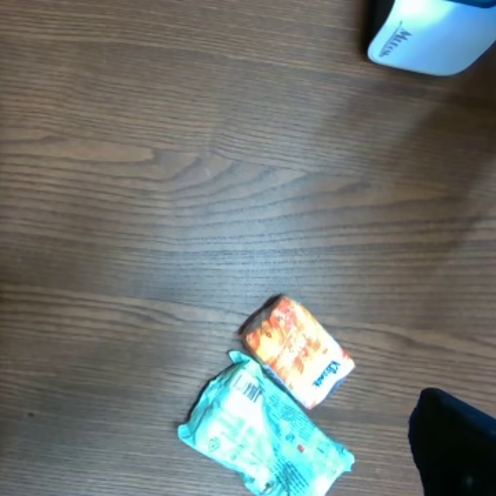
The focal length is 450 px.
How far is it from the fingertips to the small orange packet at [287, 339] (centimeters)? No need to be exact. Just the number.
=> 25
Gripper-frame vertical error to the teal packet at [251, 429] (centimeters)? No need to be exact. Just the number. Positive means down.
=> 20
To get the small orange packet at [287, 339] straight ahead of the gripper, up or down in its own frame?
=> down
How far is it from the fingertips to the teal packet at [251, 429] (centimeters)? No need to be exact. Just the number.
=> 26
